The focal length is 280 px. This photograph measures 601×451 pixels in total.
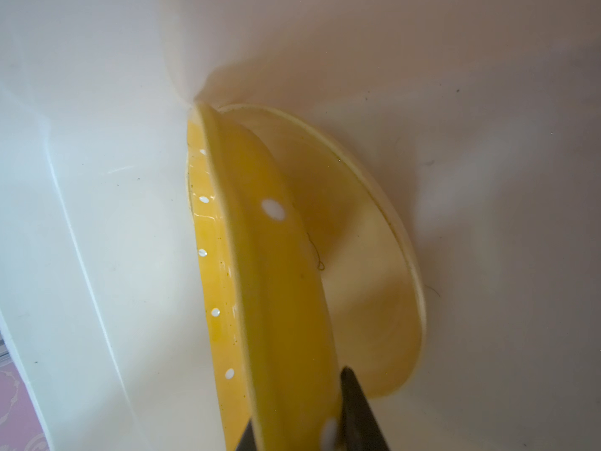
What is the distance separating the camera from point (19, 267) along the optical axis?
0.195 m

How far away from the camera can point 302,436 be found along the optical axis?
0.062m

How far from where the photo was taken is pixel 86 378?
0.715 feet

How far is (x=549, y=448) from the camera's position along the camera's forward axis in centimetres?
13.5

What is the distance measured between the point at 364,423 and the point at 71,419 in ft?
0.806

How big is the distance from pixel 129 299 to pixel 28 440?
1.359 ft

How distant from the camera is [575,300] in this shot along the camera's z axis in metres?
0.113

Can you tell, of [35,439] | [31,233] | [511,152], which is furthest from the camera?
[35,439]

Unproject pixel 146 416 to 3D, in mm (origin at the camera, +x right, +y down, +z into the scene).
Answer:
(-115, 135, 218)

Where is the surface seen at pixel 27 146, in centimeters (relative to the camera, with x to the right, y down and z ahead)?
(-16.5, -4.5, 17.7)

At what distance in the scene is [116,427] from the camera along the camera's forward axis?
21.3 centimetres

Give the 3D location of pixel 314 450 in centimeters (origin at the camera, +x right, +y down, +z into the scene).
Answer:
(0.3, 4.7, 6.3)

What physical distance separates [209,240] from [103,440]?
0.153 metres

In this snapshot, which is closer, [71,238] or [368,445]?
[368,445]

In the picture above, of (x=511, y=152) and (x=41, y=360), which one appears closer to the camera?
(x=511, y=152)

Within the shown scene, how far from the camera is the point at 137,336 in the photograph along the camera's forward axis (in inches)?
9.36

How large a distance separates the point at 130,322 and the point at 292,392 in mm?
221

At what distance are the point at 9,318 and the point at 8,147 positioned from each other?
0.105m

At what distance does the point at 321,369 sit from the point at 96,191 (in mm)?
215

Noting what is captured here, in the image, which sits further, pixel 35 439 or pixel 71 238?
pixel 35 439

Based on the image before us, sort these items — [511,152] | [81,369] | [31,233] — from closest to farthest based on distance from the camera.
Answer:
[511,152], [31,233], [81,369]

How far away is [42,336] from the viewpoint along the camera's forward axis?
0.204 metres

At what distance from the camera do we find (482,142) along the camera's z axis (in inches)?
4.78
